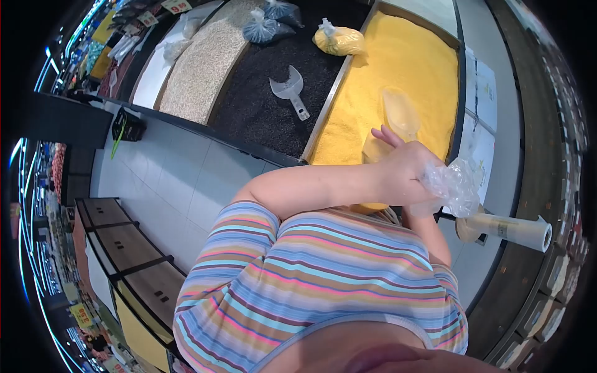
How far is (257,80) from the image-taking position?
1.810 ft

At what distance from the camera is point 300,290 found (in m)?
0.17

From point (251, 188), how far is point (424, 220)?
29.9 cm

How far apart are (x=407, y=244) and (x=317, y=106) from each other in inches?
17.69

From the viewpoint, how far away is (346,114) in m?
0.50

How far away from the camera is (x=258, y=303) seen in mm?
151

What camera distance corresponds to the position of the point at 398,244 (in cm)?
23.5

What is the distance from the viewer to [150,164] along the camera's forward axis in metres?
1.65

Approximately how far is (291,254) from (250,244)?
5.5 cm

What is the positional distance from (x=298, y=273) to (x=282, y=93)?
492mm

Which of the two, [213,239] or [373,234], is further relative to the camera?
[373,234]

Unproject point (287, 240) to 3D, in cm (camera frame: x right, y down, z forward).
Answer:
(-1.7, 5.7, 22.7)

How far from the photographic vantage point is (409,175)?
6.87 inches

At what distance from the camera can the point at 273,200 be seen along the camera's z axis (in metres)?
0.27

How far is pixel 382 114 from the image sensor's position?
49.5 cm

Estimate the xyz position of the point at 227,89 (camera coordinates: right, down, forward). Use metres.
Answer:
(-0.259, -0.361, 0.560)

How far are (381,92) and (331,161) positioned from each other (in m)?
0.27

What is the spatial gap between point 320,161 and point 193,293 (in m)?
0.46

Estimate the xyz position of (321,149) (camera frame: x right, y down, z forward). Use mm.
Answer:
(56, -122, 523)
